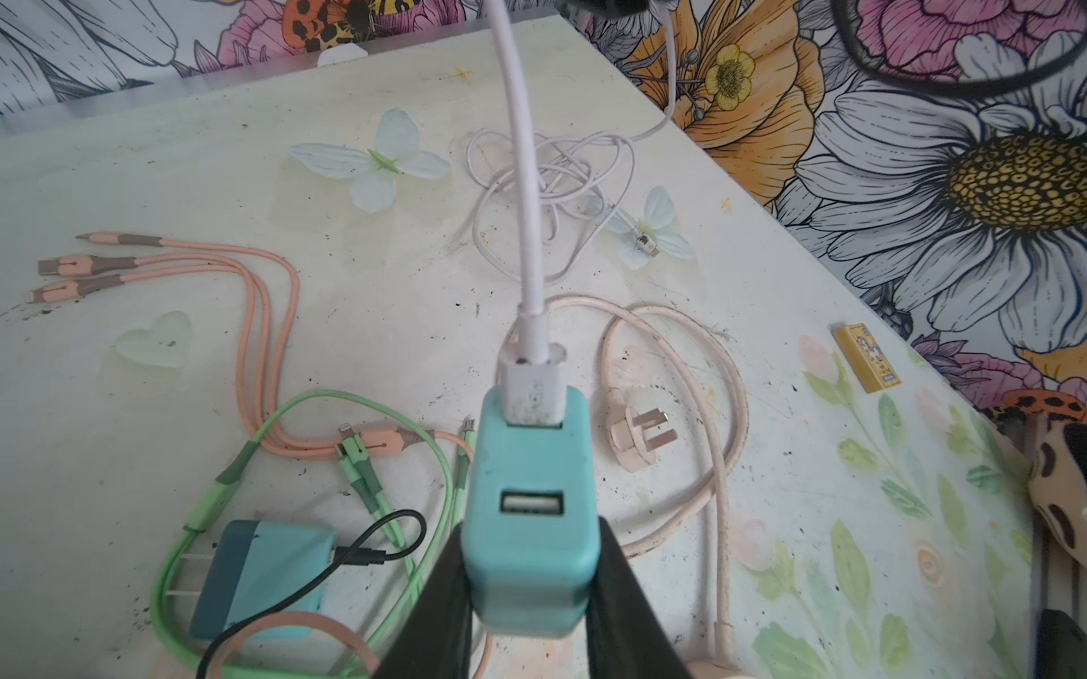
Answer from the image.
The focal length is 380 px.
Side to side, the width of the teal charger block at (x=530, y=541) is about 2.5 cm.
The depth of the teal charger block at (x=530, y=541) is 6.8 cm.
